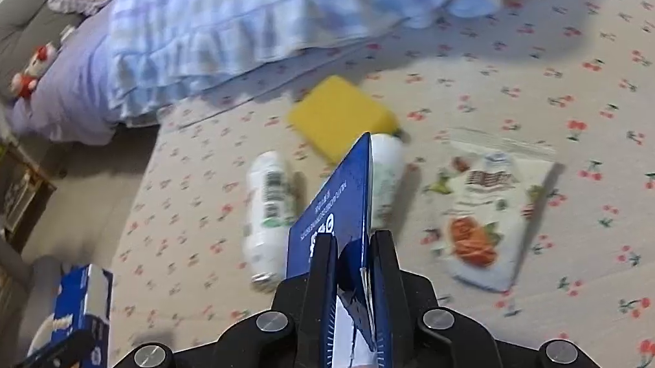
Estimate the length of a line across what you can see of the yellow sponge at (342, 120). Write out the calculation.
Physical span ≈ 5.8 cm
Endpoints: (315, 148), (367, 96)
Apparent span = √((367 − 315)² + (148 − 96)²) = 74 px
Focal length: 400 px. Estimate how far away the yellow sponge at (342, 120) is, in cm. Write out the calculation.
Distance from the camera = focal length × physical span ÷ apparent span = 400 × 5.8 ÷ 74 = 31.4 cm
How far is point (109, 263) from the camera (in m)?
0.918
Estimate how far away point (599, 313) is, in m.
0.171
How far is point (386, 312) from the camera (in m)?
0.080
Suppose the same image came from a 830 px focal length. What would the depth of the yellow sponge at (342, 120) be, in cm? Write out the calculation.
Distance from the camera = focal length × physical span ÷ apparent span = 830 × 5.8 ÷ 74 = 65.1 cm
